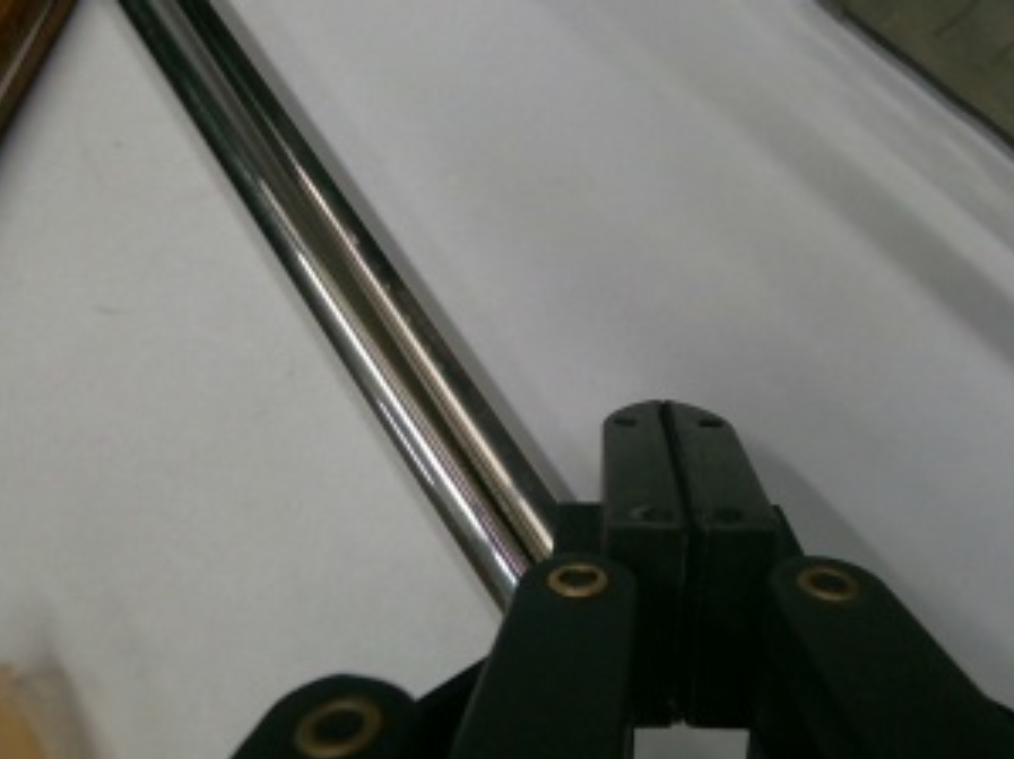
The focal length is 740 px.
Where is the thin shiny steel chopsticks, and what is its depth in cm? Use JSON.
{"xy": [327, 276], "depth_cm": 12.0}
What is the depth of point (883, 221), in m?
0.123
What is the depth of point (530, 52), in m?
0.133
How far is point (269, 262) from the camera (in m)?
0.123
